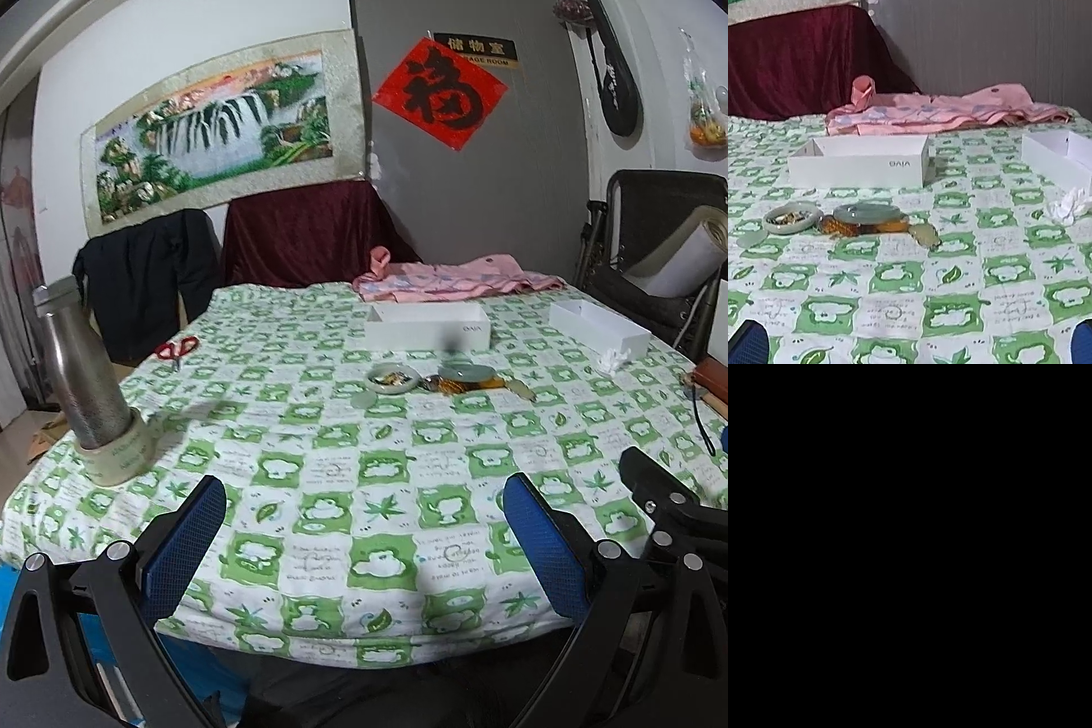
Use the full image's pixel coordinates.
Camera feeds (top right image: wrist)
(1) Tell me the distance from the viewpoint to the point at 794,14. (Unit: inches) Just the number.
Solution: 33.5
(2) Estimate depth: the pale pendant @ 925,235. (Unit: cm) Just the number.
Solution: 36.5
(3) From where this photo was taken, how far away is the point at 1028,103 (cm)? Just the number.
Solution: 97.6
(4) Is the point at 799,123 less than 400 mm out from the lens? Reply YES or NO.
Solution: NO
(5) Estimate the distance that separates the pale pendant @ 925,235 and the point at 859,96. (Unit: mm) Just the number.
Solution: 606
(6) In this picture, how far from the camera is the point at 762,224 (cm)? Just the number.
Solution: 39.7
